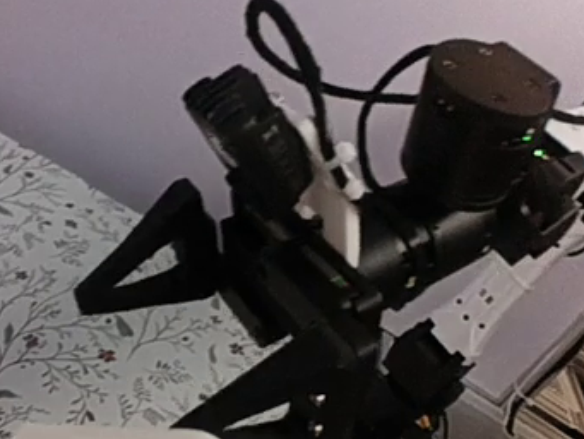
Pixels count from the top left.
The z-distance from the camera to the point at (401, 275) is 26.5 centimetres.
A straight line from the point at (100, 201) to the point at (276, 384) would be 60.6 centimetres long.
The estimated depth of the point at (33, 270) from the camera is 57.0 centimetres.
As far as I can tell, the point at (67, 354) is 50.4 centimetres from the camera.
Seen from the camera, the point at (77, 132) lies further off than the point at (430, 348) by about 23.0 centimetres.
In the real scene, the point at (33, 270) and the point at (430, 348) are separated by 42.1 centimetres, point to point.
The distance from the camera to the point at (100, 201) is 74.6 centimetres.
